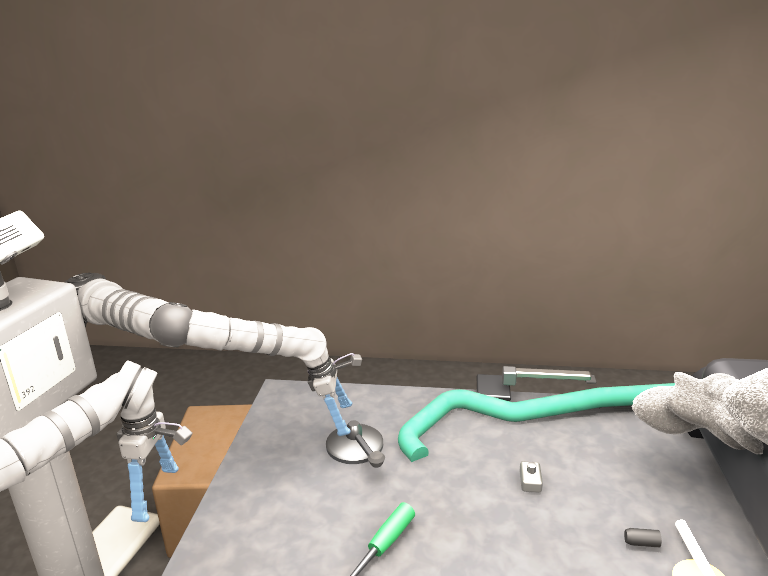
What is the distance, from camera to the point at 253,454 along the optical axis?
170.2cm

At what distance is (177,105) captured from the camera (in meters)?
3.210

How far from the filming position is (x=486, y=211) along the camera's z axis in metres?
3.244

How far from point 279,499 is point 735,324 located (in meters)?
2.777

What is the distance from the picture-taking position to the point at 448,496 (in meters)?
1.544

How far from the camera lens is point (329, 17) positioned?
294.9 cm

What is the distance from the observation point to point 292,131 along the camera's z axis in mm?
3194

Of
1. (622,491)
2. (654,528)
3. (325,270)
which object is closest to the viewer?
(654,528)

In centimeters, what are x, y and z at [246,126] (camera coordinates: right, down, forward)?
(-69.5, -81.6, 321.2)

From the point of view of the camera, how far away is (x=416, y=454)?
165.8 cm

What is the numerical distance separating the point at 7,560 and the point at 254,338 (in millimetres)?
1721

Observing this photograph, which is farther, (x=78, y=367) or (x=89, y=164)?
(x=89, y=164)

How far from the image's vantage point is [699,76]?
286.2cm

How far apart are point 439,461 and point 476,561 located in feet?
1.078

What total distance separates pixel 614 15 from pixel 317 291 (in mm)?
1997

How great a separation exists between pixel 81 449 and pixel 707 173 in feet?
10.642

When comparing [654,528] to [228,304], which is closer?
[654,528]

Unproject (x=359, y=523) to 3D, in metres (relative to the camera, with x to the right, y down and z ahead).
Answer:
(-0.057, 0.545, 1.471)

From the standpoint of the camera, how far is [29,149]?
11.185ft

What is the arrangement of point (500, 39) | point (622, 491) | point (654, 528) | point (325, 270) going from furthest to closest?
point (325, 270)
point (500, 39)
point (622, 491)
point (654, 528)

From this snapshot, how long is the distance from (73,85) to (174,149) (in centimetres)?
58.3

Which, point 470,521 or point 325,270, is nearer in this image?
point 470,521

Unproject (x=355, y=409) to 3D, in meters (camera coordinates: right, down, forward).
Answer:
(-0.084, 0.359, 1.878)
